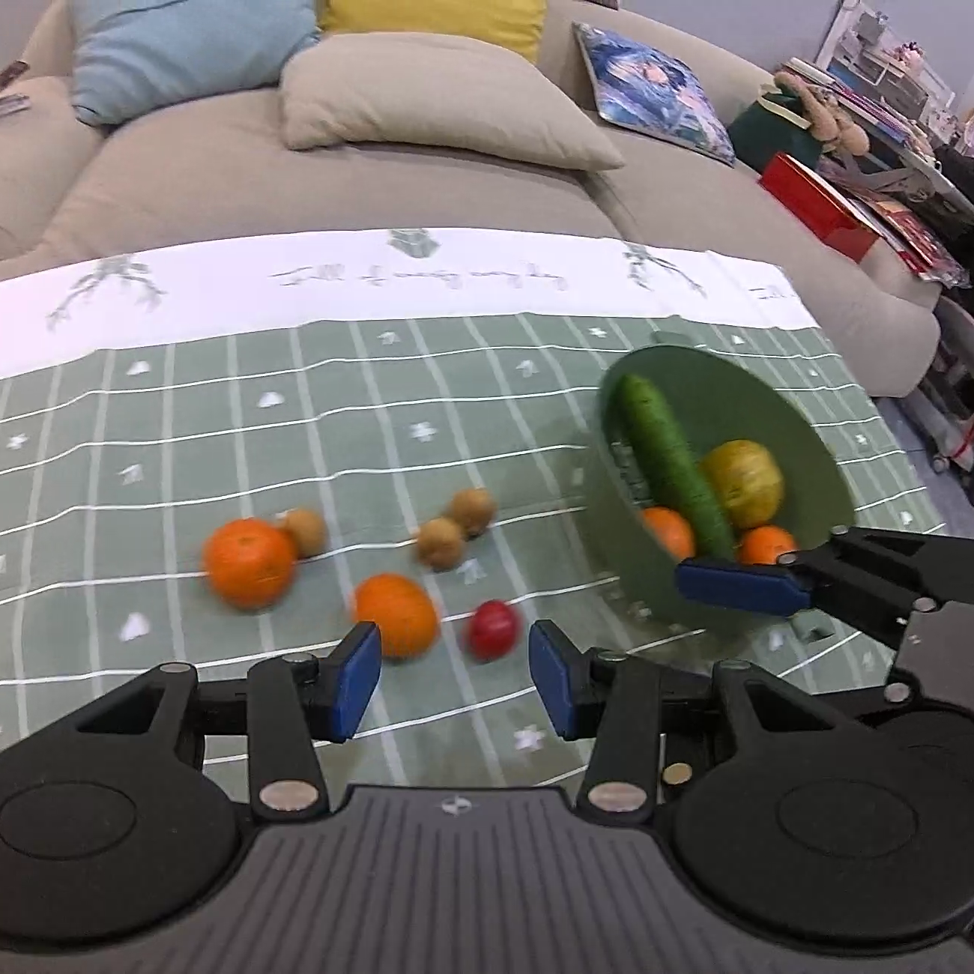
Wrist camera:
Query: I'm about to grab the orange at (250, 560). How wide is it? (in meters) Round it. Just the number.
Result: 0.05
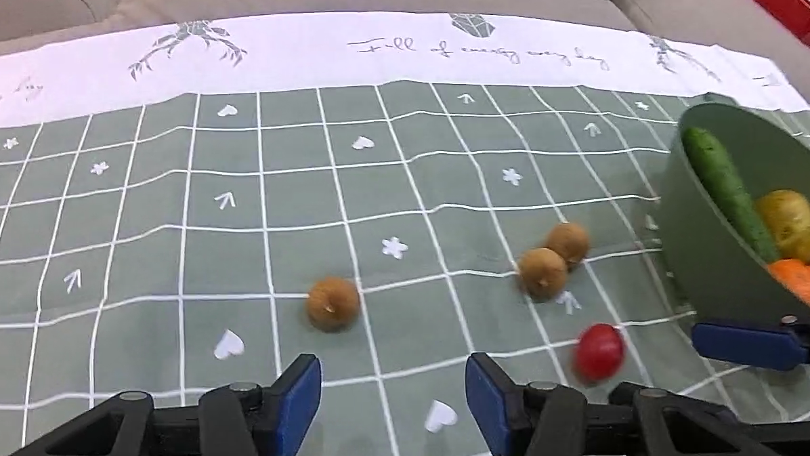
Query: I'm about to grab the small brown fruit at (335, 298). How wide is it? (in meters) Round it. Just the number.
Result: 0.03
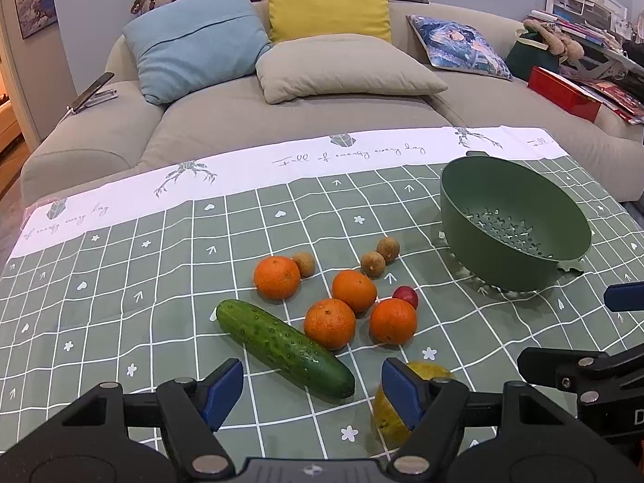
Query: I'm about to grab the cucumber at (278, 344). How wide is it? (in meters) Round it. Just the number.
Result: 0.04
